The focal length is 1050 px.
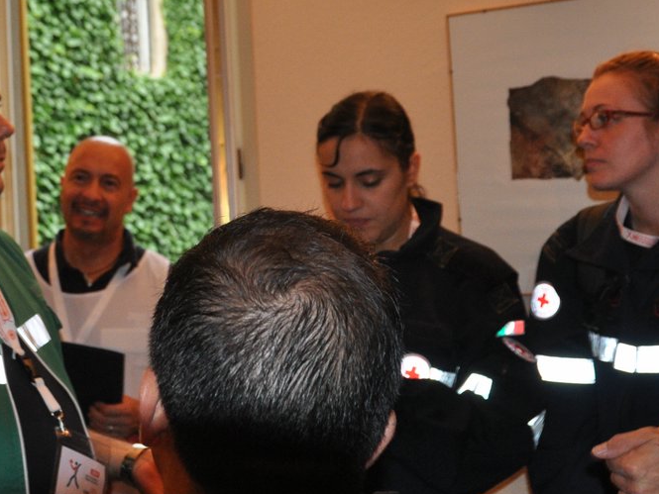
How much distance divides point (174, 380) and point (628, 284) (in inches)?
60.4

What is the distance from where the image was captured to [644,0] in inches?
121

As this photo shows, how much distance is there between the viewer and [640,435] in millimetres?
1675

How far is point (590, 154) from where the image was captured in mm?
2362

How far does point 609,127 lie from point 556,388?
1.88 ft

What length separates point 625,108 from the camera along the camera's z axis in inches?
92.5

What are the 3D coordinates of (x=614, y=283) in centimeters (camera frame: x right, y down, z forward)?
(60, 8, 233)

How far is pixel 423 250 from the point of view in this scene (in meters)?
2.42

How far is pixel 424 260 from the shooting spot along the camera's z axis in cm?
241

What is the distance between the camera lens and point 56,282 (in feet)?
11.5

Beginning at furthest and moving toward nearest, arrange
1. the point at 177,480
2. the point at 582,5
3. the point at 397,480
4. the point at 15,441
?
the point at 582,5 > the point at 397,480 > the point at 15,441 > the point at 177,480

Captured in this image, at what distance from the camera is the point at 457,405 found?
226 cm

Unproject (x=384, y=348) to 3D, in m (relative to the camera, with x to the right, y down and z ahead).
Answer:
(0.05, 0.10, 1.06)

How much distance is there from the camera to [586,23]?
3.15 meters

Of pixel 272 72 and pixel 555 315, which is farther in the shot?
pixel 272 72

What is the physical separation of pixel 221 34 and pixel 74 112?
25.1 feet

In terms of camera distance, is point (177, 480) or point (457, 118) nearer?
point (177, 480)

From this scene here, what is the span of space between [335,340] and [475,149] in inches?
93.3

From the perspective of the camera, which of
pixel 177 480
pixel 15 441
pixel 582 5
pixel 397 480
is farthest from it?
pixel 582 5

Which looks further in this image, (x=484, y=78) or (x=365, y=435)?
(x=484, y=78)

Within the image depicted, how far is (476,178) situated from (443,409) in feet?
3.93

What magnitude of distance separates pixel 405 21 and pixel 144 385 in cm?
246

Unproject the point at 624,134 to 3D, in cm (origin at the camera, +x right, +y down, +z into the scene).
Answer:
(62, -24, 234)
